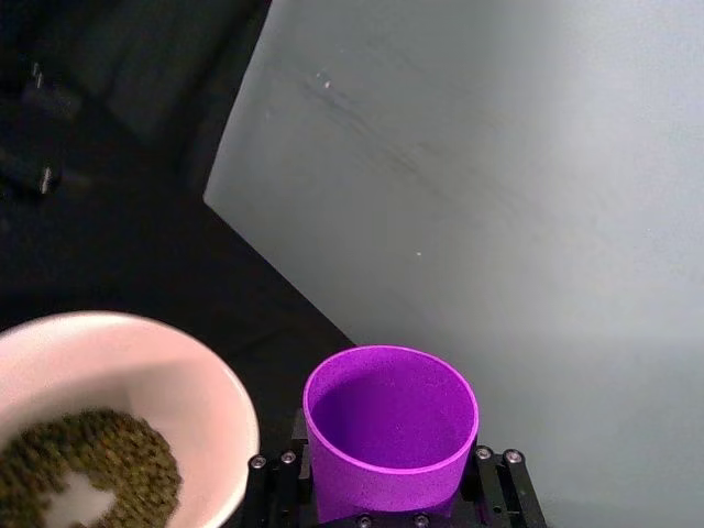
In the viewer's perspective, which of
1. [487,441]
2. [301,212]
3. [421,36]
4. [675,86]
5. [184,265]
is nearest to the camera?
[184,265]

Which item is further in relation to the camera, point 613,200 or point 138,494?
point 613,200

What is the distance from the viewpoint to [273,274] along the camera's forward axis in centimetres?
51.7

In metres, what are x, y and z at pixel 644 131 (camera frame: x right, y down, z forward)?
(0.398, -0.181, 0.583)

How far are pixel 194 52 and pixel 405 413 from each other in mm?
808

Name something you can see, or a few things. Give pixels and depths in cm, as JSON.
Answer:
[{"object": "purple cup", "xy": [392, 427], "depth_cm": 16.0}]

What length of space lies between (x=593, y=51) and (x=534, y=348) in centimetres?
44.3

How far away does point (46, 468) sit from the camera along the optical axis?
222 mm

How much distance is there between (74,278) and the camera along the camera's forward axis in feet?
1.161

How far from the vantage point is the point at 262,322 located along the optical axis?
43.6 centimetres

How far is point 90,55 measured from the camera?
0.737 meters

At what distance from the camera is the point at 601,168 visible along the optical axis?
0.612 metres

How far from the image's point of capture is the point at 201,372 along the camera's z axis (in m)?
0.262

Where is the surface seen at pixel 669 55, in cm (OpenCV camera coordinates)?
(41.4, -27.3, 55.9)

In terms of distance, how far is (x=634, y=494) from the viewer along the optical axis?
65.7 cm

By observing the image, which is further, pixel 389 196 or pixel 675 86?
pixel 389 196

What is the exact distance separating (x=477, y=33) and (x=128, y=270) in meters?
0.599

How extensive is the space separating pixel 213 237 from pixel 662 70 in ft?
2.022
